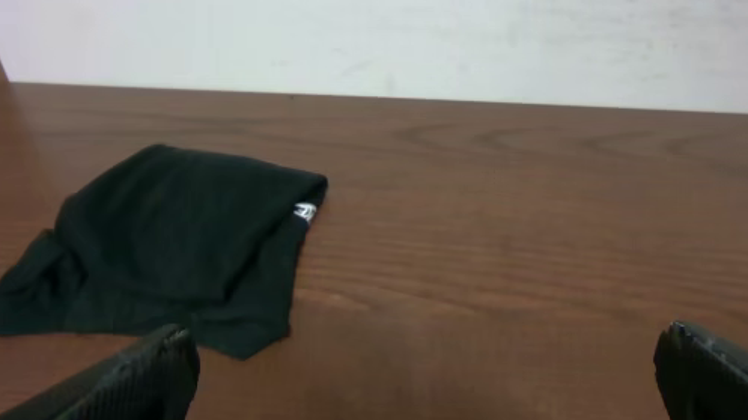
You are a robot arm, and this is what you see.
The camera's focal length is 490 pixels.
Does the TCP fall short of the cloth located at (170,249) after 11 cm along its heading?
Yes
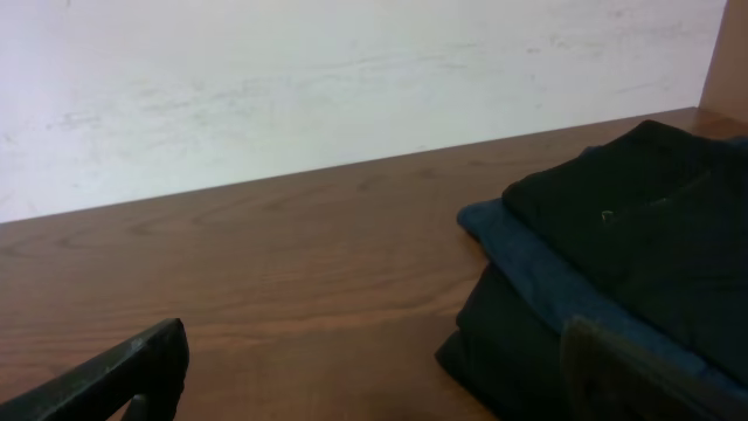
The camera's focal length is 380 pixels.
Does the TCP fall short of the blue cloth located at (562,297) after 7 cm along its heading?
Yes
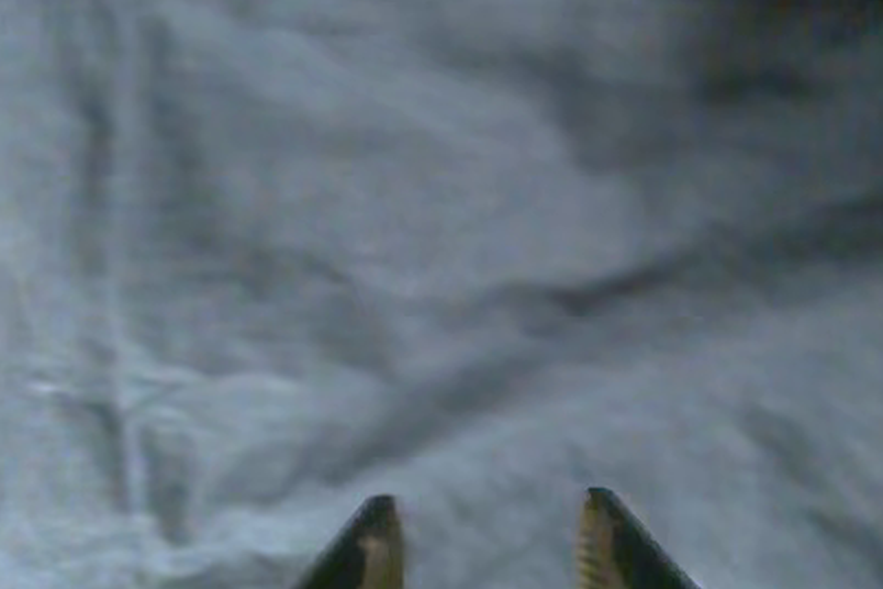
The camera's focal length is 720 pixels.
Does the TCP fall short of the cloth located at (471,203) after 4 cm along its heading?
Yes
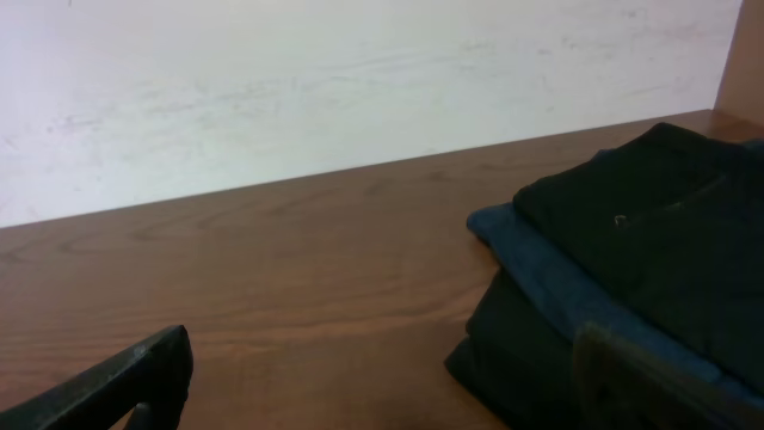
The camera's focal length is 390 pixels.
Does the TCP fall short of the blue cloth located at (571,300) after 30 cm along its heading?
No
